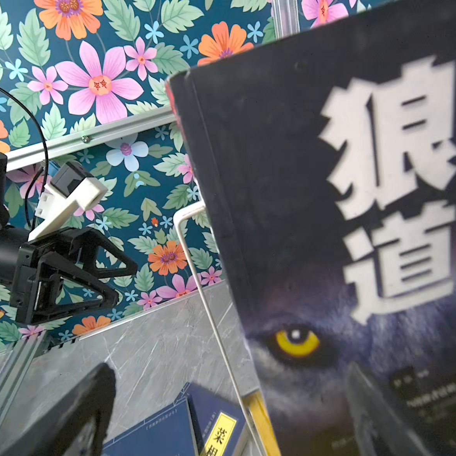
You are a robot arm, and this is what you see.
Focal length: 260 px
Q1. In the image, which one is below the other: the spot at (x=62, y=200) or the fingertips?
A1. the fingertips

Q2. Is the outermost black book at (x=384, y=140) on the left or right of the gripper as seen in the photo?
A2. right

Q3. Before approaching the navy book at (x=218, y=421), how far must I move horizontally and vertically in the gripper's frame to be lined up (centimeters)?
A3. 0.9 centimeters left, 31.9 centimeters down

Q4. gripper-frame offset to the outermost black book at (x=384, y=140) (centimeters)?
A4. 5.7 centimeters right, 7.1 centimeters up, 3.4 centimeters forward

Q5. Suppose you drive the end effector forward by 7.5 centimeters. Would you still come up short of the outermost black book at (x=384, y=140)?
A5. no

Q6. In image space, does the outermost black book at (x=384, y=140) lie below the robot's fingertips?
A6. no

